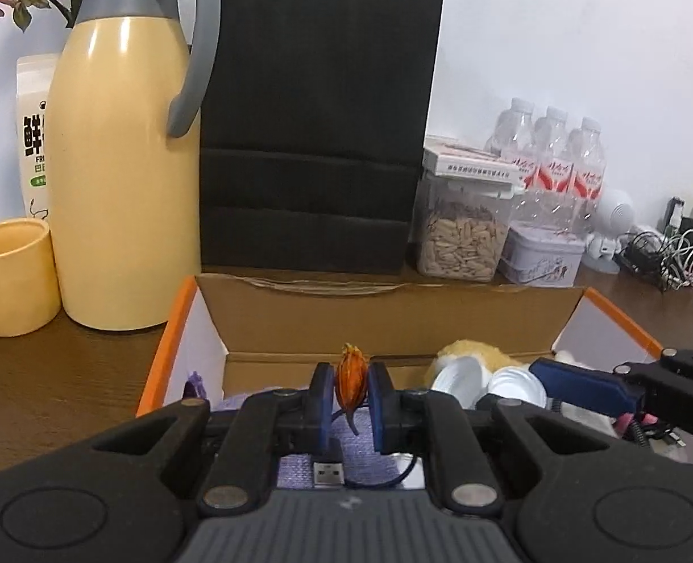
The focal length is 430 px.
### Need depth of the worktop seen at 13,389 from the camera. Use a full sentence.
From where the picture was taken, the worktop seen at 13,389 is about 238 millimetres away.

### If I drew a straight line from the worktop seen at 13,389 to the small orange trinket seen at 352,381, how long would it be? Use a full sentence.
Taking depth into account, the worktop seen at 13,389 and the small orange trinket seen at 352,381 are 272 millimetres apart.

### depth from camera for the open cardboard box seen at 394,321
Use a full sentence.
Along the camera's viewing axis, the open cardboard box seen at 394,321 is 321 millimetres out.

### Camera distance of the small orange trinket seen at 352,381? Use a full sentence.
The distance between the lens and the small orange trinket seen at 352,381 is 145 millimetres.

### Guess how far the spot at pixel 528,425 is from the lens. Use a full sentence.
The picture puts the spot at pixel 528,425 at a depth of 81 millimetres.

